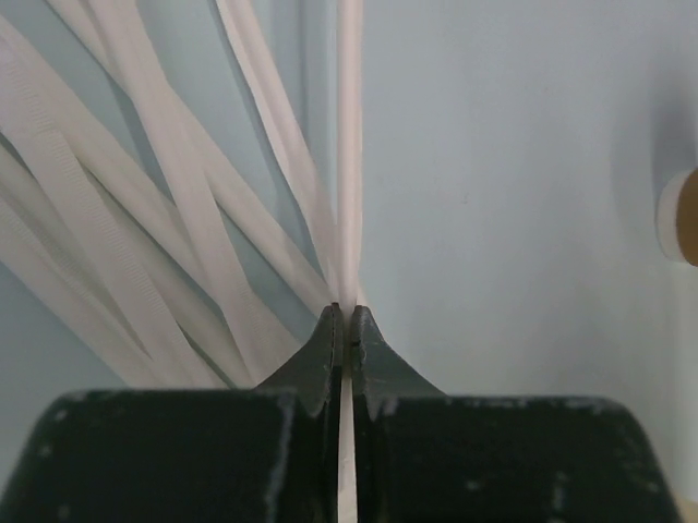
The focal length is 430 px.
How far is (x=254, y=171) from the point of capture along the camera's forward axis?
0.14m

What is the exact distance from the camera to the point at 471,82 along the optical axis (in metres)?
0.18

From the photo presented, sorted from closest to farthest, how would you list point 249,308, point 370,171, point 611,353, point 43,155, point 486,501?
point 486,501 → point 43,155 → point 249,308 → point 370,171 → point 611,353

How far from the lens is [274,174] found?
0.474ft

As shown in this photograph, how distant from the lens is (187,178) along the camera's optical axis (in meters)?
0.13

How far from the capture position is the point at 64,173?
0.372ft

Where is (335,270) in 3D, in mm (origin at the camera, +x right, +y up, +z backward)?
(-6, -2, -157)

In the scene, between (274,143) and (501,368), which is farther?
(501,368)

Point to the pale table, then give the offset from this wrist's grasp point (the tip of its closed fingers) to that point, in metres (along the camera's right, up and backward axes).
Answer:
[512, 218], offset (0.078, 0.040, -0.054)

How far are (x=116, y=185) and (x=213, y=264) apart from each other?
0.04m

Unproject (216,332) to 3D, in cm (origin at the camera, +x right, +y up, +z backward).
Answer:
(-4.5, -2.2, -14.0)

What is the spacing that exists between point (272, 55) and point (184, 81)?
32 millimetres

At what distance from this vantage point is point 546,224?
0.22 metres

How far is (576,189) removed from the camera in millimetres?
225

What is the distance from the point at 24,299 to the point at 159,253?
37mm

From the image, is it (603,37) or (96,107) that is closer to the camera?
(96,107)

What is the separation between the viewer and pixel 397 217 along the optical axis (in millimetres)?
173

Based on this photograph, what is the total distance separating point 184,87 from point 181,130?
0.044ft
